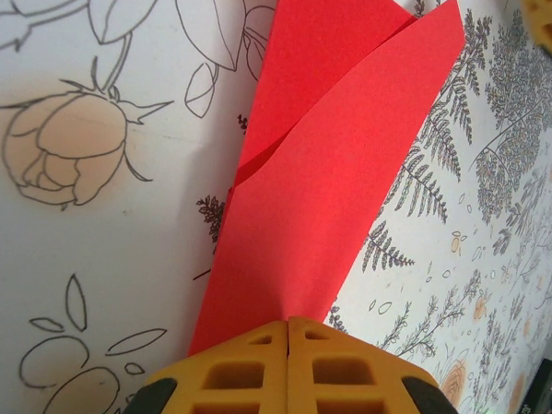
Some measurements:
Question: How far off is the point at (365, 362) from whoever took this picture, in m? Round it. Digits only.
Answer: 0.07

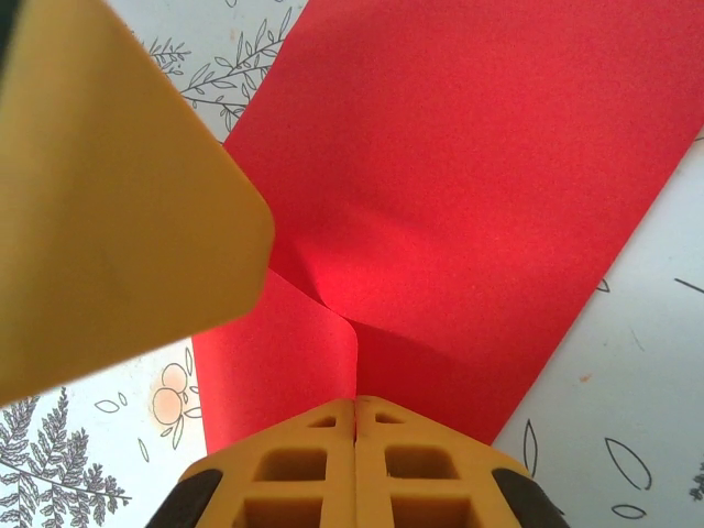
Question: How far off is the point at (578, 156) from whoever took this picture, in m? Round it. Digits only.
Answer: 0.09

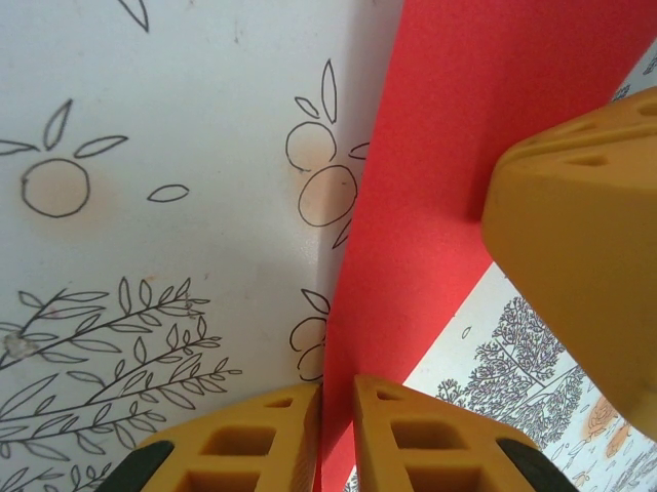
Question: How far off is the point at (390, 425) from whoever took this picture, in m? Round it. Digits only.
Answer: 0.07

